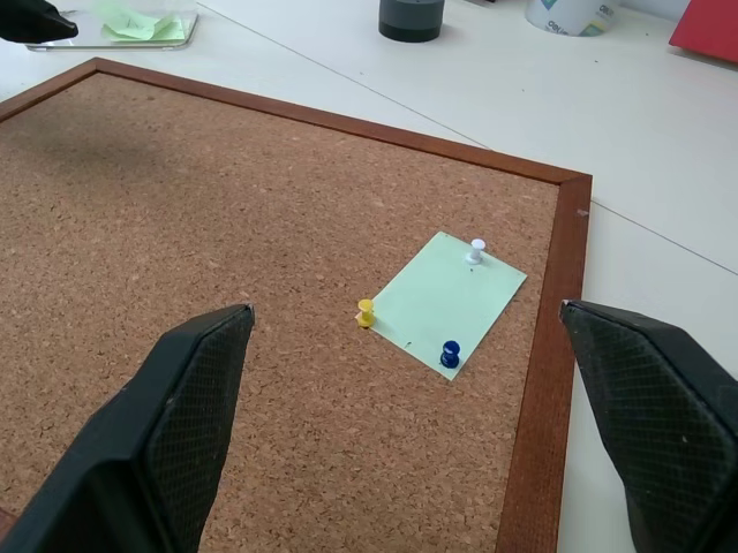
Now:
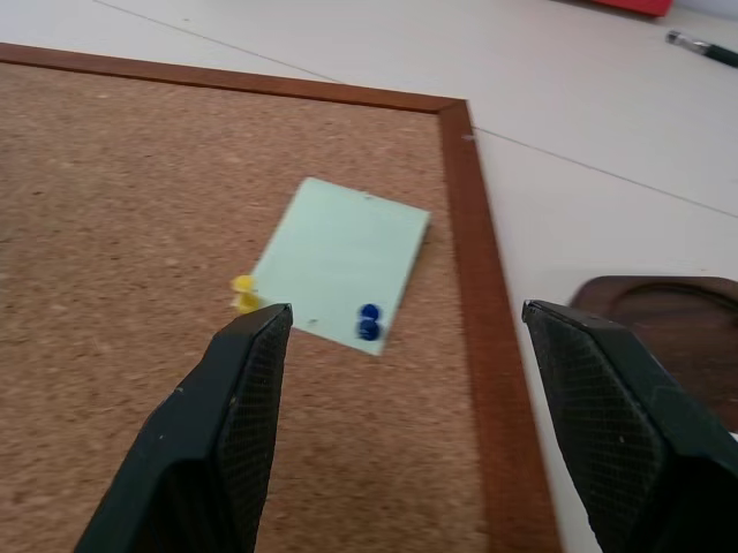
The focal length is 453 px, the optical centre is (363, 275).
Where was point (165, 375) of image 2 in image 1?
[301, 356]
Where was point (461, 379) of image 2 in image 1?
[512, 415]
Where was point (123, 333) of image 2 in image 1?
[280, 321]
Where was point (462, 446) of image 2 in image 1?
[498, 464]
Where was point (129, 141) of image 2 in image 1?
[307, 177]
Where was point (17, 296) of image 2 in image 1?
[221, 281]
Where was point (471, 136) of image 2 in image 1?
[585, 211]
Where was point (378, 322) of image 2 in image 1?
[458, 355]
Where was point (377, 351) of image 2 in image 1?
[452, 377]
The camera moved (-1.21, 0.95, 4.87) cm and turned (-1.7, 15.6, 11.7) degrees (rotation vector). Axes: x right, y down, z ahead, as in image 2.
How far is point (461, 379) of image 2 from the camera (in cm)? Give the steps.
In image 1: (512, 415)
Lens distortion: small
Corrected for the turn = (512, 415) rotated by (1.7, -15.6, -11.7) degrees = (406, 374)
Disparity in x = 406 - 461 = -55 px
Pixels from centre = 406 - 363 = 43 px
Depth = (focal length * move right - pixels from centre * move ahead) / disparity = (453 * (-1.21) - 43 * 4.87) / (-55) = (-548.13 - 209.41) / (-55) = -757.54 / (-55) = 13.8 cm
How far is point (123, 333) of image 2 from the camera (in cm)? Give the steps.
In image 1: (280, 321)
Lens distortion: small
Corrected for the turn = (280, 321) rotated by (1.7, -15.6, -11.7) degrees = (155, 342)
Disparity in x = 155 - 123 = 32 px
Pixels from centre = 155 - 363 = -208 px
Depth = (focal length * move right - pixels from centre * move ahead) / disparity = (453 * (-1.21) - (-208) * 4.87) / 32 = (-548.13 - (-1012.96)) / 32 = 464.83 / 32 = 14.5 cm
